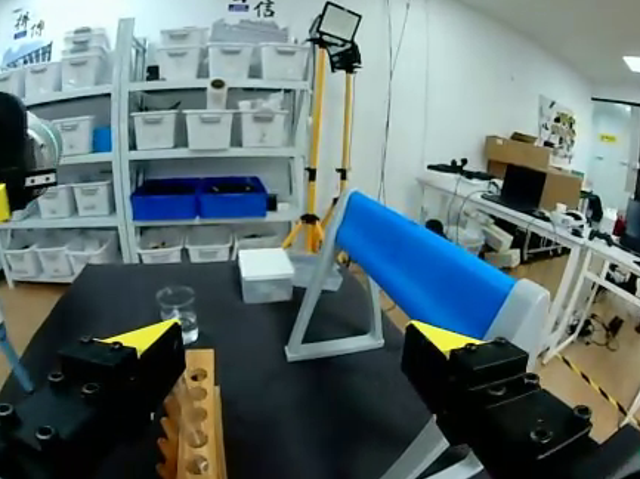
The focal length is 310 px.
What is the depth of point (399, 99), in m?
2.528
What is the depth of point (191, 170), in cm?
231.4
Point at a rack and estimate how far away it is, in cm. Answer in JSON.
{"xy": [198, 454], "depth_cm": 20.4}
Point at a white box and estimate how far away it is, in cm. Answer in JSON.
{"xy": [263, 274], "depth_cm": 60.1}
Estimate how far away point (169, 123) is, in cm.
169.7
